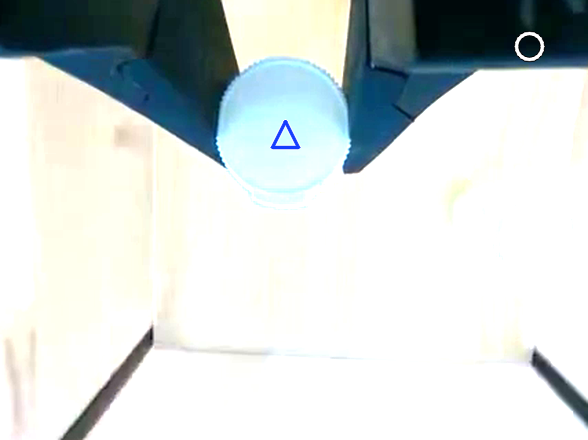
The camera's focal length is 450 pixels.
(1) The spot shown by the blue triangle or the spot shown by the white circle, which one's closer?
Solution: spot shown by the white circle
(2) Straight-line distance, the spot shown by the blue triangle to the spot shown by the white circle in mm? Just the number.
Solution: 60
